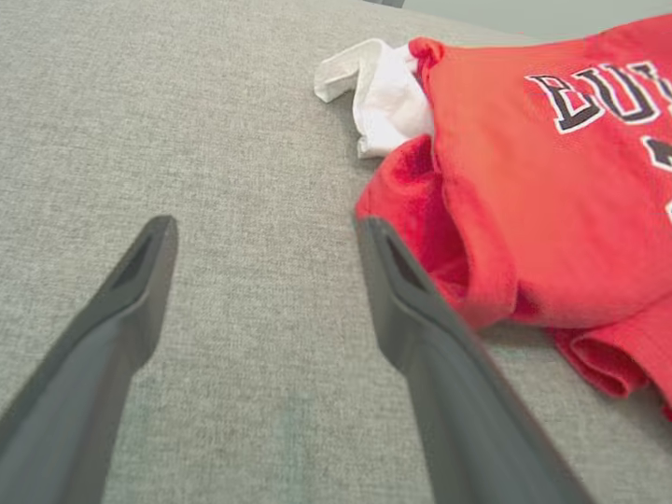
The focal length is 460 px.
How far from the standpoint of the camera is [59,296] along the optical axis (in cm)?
14.2

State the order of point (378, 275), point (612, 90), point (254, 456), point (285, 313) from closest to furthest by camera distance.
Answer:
point (378, 275) < point (254, 456) < point (285, 313) < point (612, 90)

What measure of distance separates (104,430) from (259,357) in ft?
0.287

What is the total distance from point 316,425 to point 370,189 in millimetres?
97

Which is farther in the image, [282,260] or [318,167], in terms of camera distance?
[318,167]

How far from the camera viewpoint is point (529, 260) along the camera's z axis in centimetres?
16.9

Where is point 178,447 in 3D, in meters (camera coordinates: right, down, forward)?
(-0.045, 0.057, 0.133)

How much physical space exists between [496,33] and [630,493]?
37.6 cm

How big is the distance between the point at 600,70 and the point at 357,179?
16.2cm

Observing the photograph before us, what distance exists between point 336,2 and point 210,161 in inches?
10.11

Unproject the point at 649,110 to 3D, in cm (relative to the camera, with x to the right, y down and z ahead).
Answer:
(15.6, -7.1, 24.4)

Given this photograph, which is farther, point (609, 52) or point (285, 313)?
point (609, 52)

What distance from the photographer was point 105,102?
200mm

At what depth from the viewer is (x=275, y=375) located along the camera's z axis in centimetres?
15.3

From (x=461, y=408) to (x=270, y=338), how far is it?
3.82 inches

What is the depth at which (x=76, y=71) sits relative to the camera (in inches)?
8.22

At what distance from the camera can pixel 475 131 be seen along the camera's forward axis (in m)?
0.208

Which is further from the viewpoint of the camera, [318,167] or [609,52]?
[609,52]

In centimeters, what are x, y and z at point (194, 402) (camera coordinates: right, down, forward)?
(-4.3, 4.6, 14.0)

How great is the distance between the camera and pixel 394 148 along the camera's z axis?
7.81 inches

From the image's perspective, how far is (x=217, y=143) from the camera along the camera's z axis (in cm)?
20.4

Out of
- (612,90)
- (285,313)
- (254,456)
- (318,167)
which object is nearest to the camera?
(254,456)

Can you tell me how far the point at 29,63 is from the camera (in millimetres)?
203
